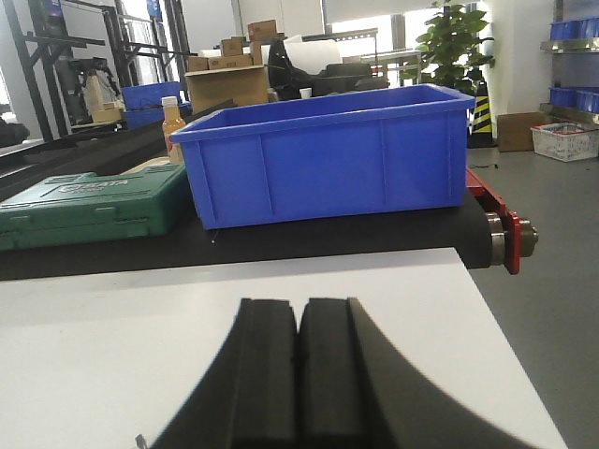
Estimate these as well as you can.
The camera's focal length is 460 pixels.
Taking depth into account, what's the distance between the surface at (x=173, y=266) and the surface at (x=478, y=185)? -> The straight-line distance between the surface at (x=173, y=266) and the surface at (x=478, y=185) is 55.5 cm.
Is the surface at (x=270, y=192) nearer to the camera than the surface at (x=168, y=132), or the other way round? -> The surface at (x=168, y=132) and the surface at (x=270, y=192) differ in depth, and the closer of them is the surface at (x=270, y=192).
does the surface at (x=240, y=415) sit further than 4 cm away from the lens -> Yep
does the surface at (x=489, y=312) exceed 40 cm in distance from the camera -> Yep
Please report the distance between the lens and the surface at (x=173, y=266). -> Relative to the camera, the surface at (x=173, y=266) sits at a depth of 78.6 cm.
